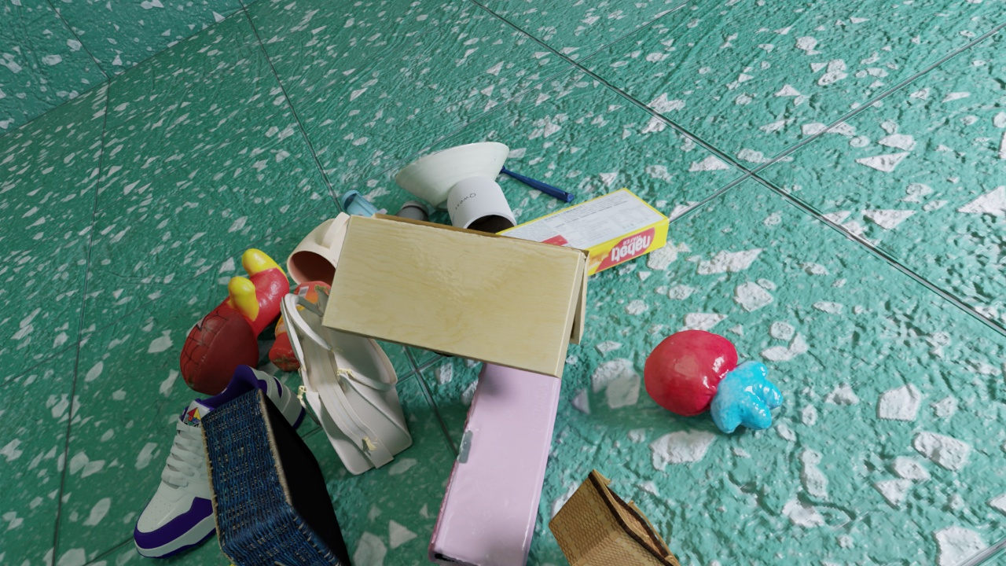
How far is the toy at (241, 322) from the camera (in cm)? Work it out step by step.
Edge pixels: (278, 265), (193, 390)
Physical span: about 20.9 cm
Span in the image = sqrt((278 - 193)^2 + (390 - 265)^2) = 151 px
Focal length: about 720 px
Distance = focal length * physical span / span in the image = 720 * 20.9 / 151 = 99.7 cm
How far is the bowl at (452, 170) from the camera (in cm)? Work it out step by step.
Edge pixels: (412, 194), (501, 142)
Physical span: about 15.3 cm
Span in the image = sqrt((501 - 412)^2 + (194 - 142)^2) = 103 px
Distance = focal length * physical span / span in the image = 720 * 15.3 / 103 = 107.0 cm
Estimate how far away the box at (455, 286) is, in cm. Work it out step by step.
Edge pixels: (337, 264), (584, 317)
Physical span: about 26.8 cm
Span in the image = sqrt((584 - 337)^2 + (317 - 264)^2) = 253 px
Distance = focal length * physical span / span in the image = 720 * 26.8 / 253 = 76.3 cm
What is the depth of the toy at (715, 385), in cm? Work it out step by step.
Edge pixels: (649, 354), (779, 406)
Physical span: about 13.7 cm
Span in the image = sqrt((779 - 649)^2 + (406 - 354)^2) = 140 px
Distance = focal length * physical span / span in the image = 720 * 13.7 / 140 = 70.5 cm
